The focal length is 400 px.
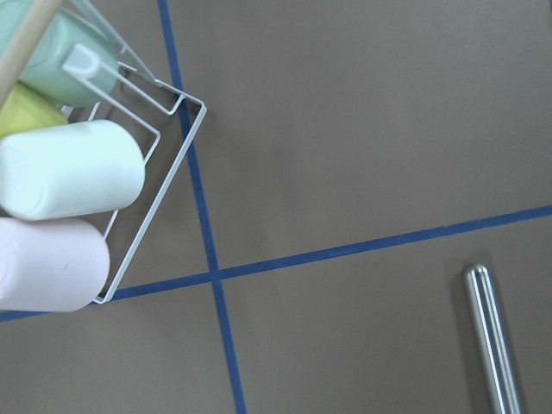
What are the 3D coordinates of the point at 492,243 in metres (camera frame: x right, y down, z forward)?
(0.209, 0.033, 0.388)

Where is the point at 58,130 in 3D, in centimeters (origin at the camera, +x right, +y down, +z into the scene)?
(-14.8, -5.3, 27.2)

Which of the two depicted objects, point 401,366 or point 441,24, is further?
point 441,24

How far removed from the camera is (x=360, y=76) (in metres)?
0.41

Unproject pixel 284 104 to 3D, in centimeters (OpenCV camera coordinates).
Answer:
(0.8, -10.7, 41.0)

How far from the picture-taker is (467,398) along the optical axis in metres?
0.38

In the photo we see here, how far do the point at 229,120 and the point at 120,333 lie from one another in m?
0.24

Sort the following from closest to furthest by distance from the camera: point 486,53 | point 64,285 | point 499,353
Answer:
point 64,285 < point 499,353 < point 486,53

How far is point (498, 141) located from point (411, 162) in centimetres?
8.7

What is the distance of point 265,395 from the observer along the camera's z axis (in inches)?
15.27

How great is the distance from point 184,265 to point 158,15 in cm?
26.5

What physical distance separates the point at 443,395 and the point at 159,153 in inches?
14.37

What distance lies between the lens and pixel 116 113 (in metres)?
0.42

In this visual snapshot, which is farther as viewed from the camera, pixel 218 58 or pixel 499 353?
pixel 218 58

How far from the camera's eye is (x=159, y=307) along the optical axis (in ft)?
1.31

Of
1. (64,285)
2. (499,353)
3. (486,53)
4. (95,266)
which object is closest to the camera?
(64,285)

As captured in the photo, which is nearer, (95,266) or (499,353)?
(95,266)

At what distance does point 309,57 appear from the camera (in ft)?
1.35

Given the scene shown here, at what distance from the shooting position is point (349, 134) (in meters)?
0.40

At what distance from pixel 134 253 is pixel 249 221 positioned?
121 millimetres

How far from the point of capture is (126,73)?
41.7 cm

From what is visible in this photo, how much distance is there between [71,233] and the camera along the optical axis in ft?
0.97

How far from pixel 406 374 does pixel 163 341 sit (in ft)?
0.78
